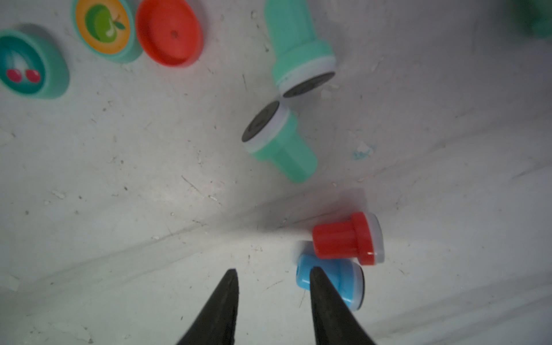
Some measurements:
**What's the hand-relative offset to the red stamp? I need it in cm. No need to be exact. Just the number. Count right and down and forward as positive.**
[4, -1, 2]

